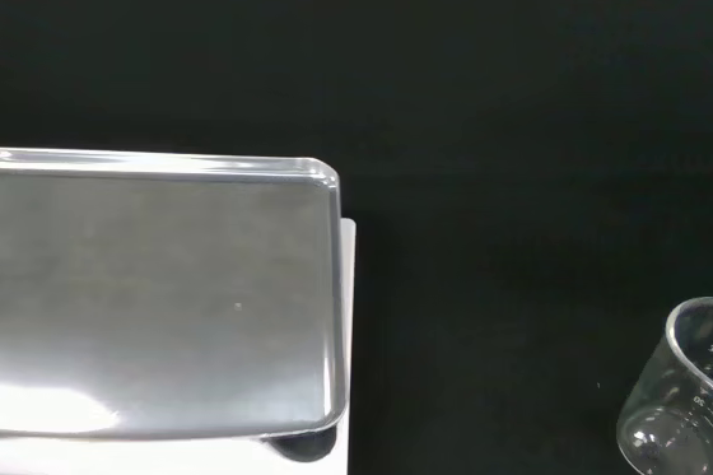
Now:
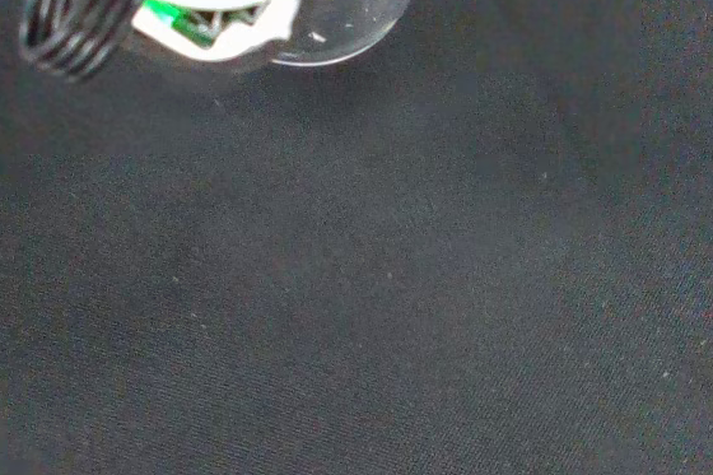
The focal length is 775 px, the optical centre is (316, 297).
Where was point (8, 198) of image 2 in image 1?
[430, 466]
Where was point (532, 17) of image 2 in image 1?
out of view
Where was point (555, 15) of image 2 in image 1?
out of view
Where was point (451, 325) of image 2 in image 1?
out of view
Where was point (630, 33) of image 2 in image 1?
out of view
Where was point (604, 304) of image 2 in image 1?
out of view
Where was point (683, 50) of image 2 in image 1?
out of view
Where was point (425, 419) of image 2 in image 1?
out of view
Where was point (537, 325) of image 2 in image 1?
out of view
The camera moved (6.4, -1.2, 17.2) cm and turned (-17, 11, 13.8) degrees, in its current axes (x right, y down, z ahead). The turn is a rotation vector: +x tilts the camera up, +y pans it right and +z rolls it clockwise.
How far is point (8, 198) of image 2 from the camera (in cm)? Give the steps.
Match in image 1: (430, 466)
Lens distortion: small
Without the rotation = (430, 466) rotated by (17, -11, -13.8) degrees = (289, 221)
Shift in x = 289 - 8 = 281 px
Pixels from centre = 289 - 316 = -27 px
Depth = (focal length * move right - pixels from centre * move ahead) / shift = (775 * 6.4 - (-27) * 17.2) / 281 = (4960 - (-464.4)) / 281 = 5424.4 / 281 = 19.3 cm
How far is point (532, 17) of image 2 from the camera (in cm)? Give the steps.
Match in image 1: out of view, so can't triangulate
Depth: about 23.4 cm
